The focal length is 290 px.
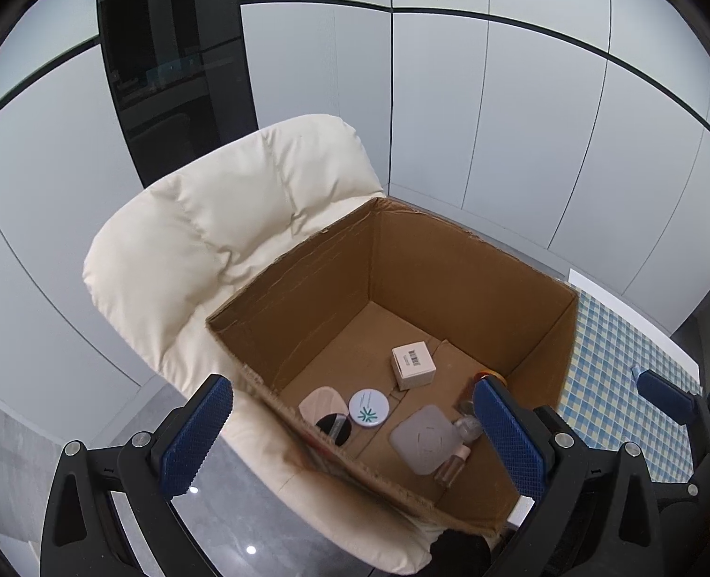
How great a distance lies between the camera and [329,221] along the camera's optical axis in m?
0.498

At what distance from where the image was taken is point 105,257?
0.242 meters

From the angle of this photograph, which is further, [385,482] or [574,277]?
[574,277]

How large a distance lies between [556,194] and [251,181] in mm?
1174

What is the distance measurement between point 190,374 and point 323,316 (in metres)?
0.212

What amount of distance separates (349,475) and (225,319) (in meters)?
0.245

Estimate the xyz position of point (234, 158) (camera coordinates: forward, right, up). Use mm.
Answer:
(375, -180, 197)

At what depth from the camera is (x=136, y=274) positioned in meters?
0.269

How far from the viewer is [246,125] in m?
0.695

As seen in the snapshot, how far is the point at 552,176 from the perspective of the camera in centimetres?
92.0

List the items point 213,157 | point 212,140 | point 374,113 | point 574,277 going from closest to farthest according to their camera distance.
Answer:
point 213,157
point 574,277
point 212,140
point 374,113

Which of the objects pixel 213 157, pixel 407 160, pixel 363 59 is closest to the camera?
pixel 213 157

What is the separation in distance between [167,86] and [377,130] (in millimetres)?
975

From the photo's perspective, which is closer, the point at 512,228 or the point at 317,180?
the point at 317,180

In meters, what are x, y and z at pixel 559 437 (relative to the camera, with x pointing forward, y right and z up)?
(0.062, 0.062, -0.044)

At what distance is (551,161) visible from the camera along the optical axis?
0.887m

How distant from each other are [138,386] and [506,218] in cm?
165.7

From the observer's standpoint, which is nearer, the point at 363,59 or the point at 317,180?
the point at 317,180

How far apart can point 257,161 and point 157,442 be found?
426 mm

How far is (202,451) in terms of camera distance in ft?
0.251

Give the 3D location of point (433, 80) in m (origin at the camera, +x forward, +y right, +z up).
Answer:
(0.978, 0.338, 0.899)

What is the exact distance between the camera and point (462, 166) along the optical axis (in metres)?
1.184

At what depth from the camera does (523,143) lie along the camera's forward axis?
3.025ft
